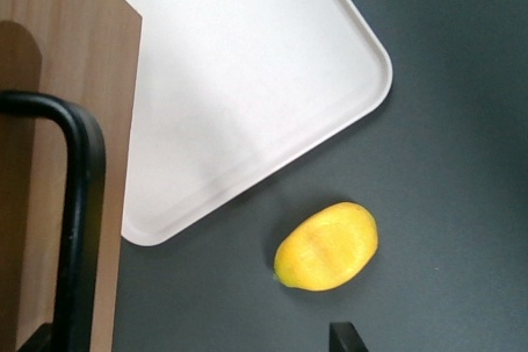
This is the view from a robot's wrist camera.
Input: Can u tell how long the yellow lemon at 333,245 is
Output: My estimate is 80mm.
